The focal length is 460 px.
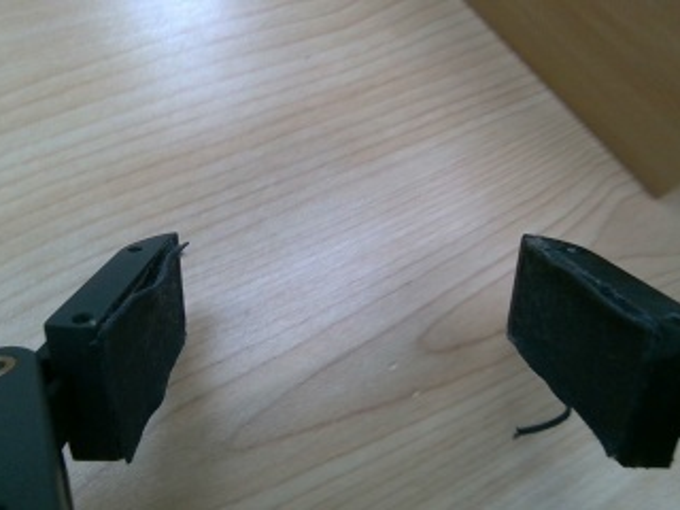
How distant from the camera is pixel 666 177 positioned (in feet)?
0.462

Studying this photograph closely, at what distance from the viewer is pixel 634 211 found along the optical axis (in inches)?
5.65

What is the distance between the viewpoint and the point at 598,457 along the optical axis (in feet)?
0.361

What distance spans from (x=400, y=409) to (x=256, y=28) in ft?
0.428

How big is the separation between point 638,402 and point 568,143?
0.106 metres

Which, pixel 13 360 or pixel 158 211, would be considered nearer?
pixel 13 360

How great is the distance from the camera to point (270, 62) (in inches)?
5.92

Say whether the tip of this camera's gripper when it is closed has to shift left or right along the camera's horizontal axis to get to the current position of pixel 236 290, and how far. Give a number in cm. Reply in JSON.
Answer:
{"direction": "left", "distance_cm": 2.6}

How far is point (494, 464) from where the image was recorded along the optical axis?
106 millimetres

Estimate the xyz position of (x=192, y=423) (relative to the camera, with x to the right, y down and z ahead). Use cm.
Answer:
(-3.3, 3.8, 10.1)

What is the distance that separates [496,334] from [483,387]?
0.014 meters

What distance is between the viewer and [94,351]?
60 millimetres

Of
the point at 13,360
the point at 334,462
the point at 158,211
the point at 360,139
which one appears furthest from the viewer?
the point at 360,139

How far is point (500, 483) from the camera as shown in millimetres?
105

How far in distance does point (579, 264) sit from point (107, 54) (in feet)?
0.480

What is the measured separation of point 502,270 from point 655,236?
49 mm

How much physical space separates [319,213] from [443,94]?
0.063 metres

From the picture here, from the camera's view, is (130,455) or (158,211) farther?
(158,211)

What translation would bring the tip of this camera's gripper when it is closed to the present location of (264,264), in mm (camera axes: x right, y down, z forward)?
(-20, -5, 6)

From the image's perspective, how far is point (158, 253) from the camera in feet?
0.272

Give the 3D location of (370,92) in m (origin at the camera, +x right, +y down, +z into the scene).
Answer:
(0.010, -0.053, 0.151)

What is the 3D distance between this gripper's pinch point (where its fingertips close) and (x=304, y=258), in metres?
0.015

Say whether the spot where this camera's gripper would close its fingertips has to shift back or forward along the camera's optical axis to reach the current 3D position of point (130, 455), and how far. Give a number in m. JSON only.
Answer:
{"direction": "back", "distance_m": 0.047}

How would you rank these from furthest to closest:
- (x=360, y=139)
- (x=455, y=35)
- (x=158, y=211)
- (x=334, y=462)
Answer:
(x=455, y=35), (x=360, y=139), (x=158, y=211), (x=334, y=462)

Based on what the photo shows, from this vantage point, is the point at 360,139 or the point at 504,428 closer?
the point at 504,428

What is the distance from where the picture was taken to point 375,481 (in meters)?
0.101

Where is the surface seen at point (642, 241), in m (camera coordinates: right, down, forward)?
(0.086, -0.004, 0.139)
